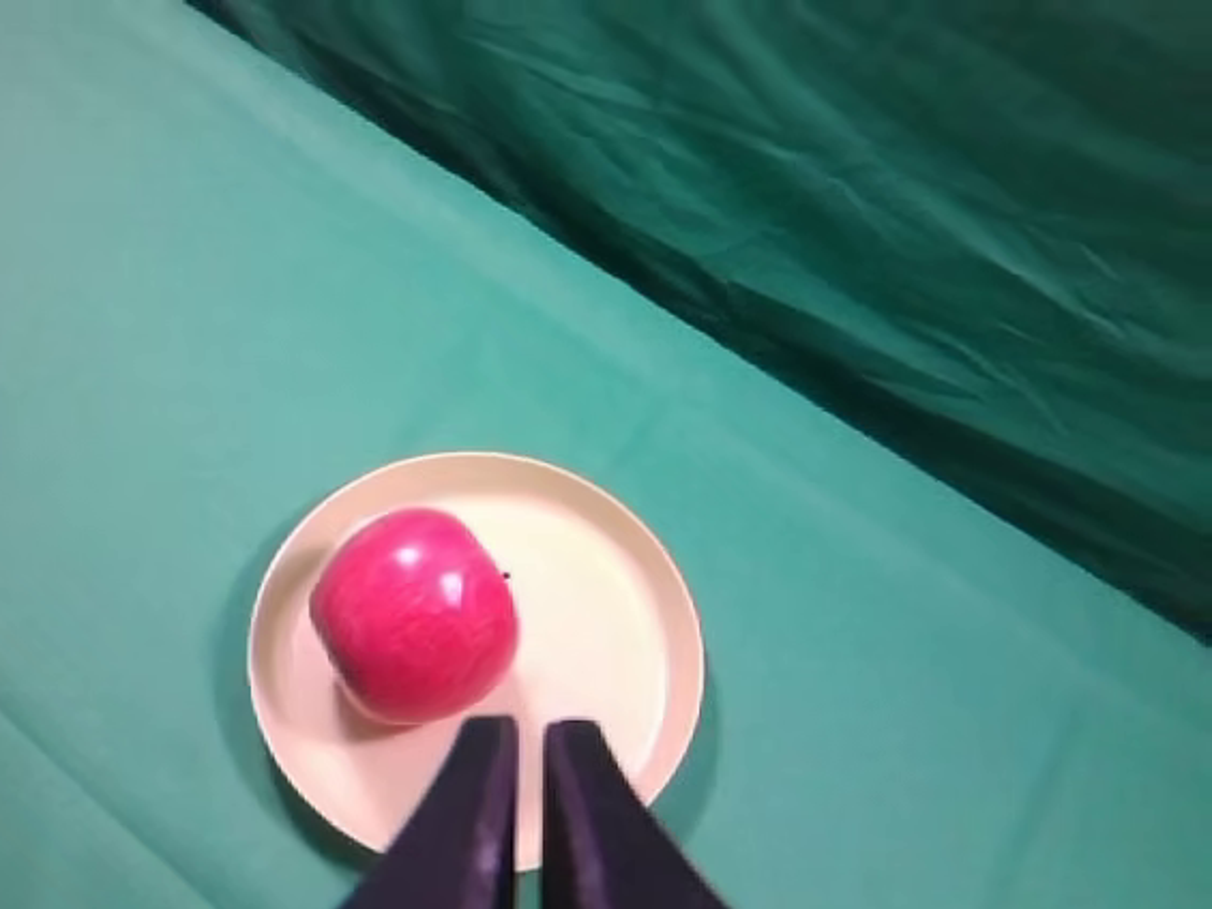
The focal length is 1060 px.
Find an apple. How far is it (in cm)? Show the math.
Position in the image: (412, 609)
Edge pixels: (367, 525), (466, 706)
Apparent size = sqrt((466 - 367)^2 + (706 - 525)^2) = 206 px
Actual size: about 7.3 cm
Distance from the camera = focal length * actual size / apparent size = 1060 * 7.3 / 206 = 37.6 cm
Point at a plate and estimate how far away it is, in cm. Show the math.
Position in the image: (608, 654)
Edge pixels: (253, 627), (701, 686)
Apparent size = sqrt((701 - 253)^2 + (686 - 627)^2) = 452 px
Actual size: about 18.2 cm
Distance from the camera = focal length * actual size / apparent size = 1060 * 18.2 / 452 = 42.7 cm
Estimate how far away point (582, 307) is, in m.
0.557
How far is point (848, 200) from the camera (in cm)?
49.5
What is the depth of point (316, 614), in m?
0.371
